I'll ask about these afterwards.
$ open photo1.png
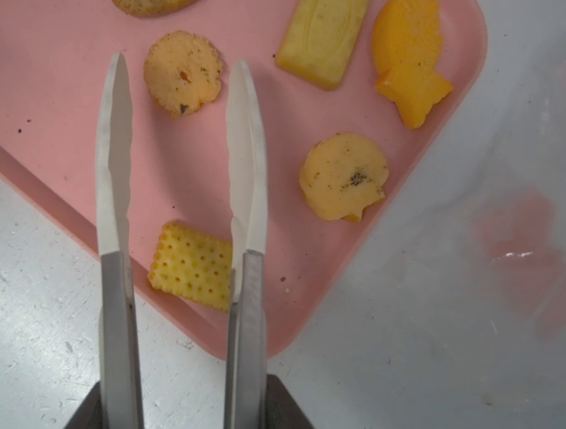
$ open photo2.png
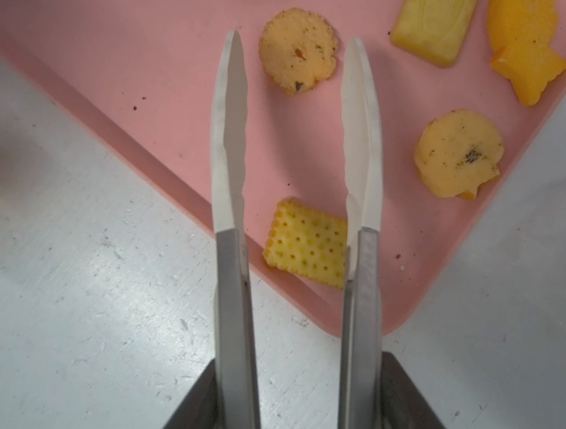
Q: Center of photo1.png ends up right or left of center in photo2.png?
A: right
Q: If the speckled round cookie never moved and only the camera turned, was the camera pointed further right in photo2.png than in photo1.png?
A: no
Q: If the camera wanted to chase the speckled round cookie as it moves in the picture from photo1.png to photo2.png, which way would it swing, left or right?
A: right
